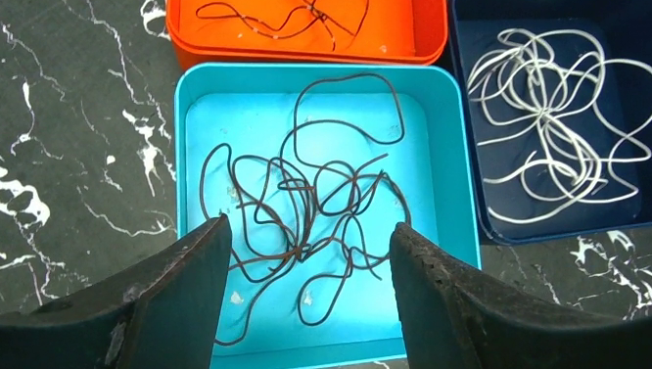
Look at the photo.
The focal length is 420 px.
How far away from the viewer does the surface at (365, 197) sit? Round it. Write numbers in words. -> thirty-two centimetres
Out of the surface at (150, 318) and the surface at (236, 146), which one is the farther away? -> the surface at (236, 146)
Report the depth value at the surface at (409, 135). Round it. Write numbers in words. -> thirty-three centimetres
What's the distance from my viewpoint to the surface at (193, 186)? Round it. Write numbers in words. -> twenty-nine centimetres
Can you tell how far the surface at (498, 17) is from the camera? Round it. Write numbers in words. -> thirty-five centimetres
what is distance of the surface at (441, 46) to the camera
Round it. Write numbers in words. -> twenty-eight centimetres
